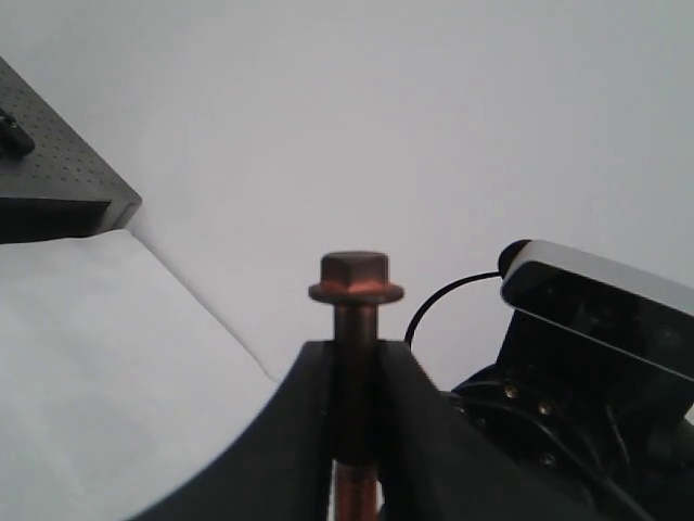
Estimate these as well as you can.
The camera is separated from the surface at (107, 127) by 81.6 centimetres.
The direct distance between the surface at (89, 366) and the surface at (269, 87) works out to 40.9 centimetres.
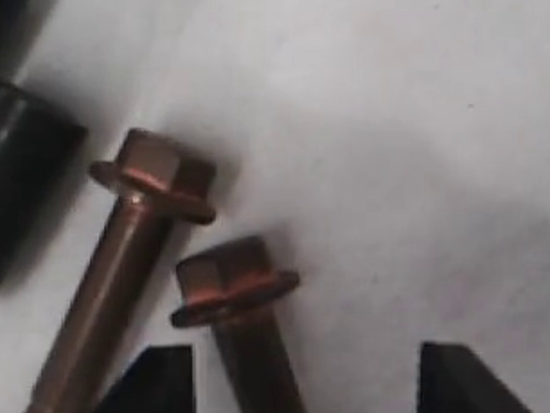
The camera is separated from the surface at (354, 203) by 15.1 centimetres.
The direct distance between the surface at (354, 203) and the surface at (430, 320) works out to 2.3 centimetres.
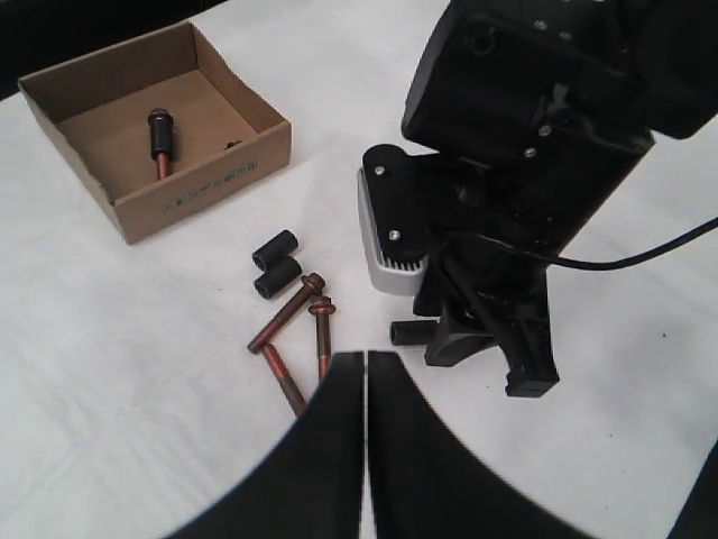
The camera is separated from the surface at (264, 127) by 48.3 centimetres.
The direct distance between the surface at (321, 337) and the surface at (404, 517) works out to 33.1 centimetres.
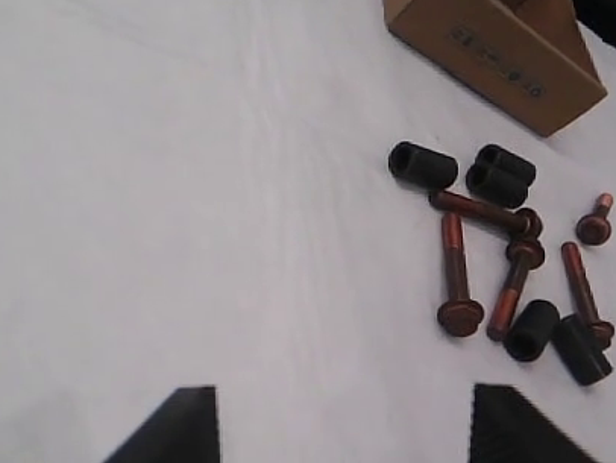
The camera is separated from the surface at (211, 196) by 28.3 centimetres.
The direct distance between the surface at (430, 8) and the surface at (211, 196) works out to 21.3 centimetres.
